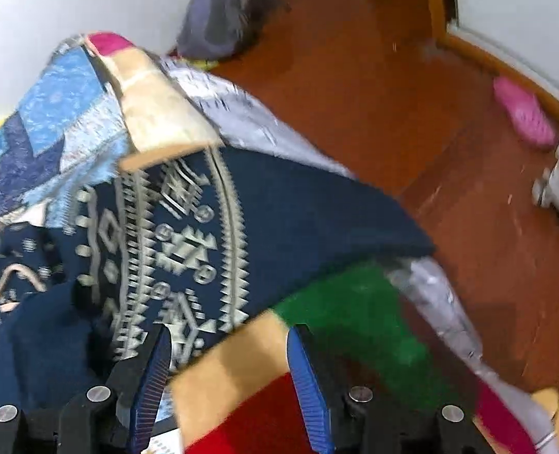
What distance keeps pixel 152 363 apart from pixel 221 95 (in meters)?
0.530

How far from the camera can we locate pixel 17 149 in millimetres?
469

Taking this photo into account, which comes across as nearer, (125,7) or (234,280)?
(234,280)

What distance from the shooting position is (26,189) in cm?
39.2

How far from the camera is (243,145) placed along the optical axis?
41.3cm

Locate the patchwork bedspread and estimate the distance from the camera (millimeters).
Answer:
(69, 120), 475 millimeters

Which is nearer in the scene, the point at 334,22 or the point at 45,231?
the point at 45,231

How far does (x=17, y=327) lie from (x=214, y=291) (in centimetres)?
13.6

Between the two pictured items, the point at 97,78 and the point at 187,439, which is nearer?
the point at 187,439

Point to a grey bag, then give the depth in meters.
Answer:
(224, 12), 1.038 meters

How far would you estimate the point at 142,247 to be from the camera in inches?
7.51

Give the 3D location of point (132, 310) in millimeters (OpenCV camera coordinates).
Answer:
(-88, 50, 172)

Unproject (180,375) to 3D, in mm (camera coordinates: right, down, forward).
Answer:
(-48, 74, 141)

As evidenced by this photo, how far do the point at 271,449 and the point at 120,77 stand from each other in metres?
0.612

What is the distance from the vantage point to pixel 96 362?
0.504 feet

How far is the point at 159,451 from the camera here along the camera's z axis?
11.8cm

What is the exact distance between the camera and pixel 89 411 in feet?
0.179

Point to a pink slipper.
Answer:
(524, 110)

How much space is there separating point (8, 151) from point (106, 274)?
1.820 ft

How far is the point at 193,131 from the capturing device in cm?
39.4
